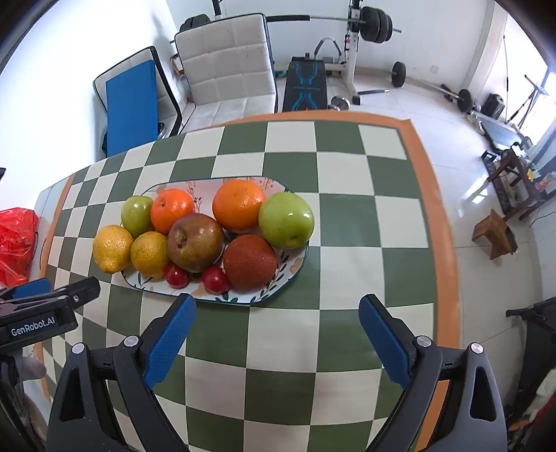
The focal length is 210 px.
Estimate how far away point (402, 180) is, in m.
0.28
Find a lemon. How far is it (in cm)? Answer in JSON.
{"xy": [113, 240], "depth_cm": 20.5}
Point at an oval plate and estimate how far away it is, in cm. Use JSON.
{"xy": [201, 190], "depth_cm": 28.1}
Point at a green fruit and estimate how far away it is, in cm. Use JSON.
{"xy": [286, 220], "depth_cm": 19.9}
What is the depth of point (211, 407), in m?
0.20
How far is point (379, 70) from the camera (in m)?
1.48
